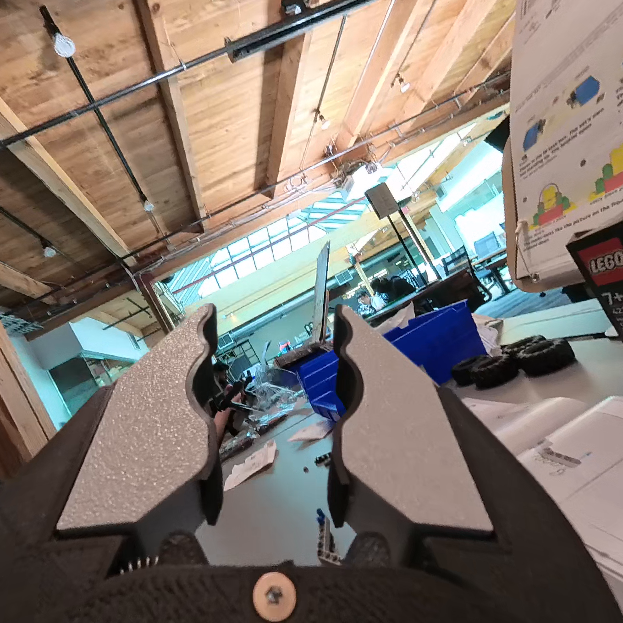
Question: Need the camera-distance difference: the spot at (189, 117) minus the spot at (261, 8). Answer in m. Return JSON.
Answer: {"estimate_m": 0.59}

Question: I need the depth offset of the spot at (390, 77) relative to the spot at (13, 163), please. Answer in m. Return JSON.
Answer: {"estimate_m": 2.33}

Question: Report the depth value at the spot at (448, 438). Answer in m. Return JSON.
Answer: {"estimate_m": 0.08}

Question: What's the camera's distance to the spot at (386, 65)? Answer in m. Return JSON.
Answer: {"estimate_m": 4.56}

